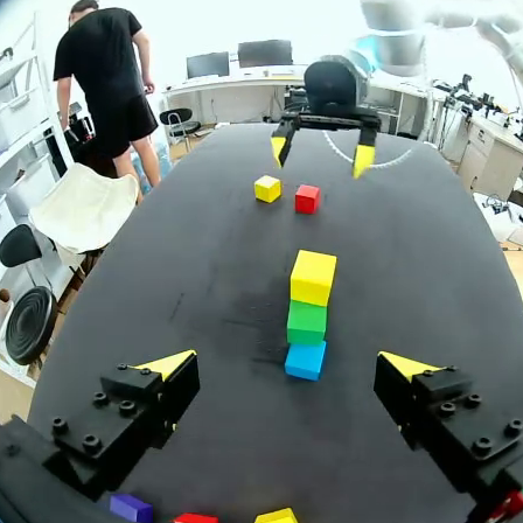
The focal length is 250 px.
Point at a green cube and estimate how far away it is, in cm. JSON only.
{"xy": [306, 319], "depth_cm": 19.3}
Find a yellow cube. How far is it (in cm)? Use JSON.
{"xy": [312, 277], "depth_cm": 18.2}
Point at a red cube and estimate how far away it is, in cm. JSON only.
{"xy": [309, 195], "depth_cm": 35.1}
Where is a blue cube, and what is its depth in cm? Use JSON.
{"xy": [304, 362], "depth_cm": 19.7}
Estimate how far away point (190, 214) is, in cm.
37.6
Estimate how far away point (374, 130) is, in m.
0.270
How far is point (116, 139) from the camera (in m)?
0.944
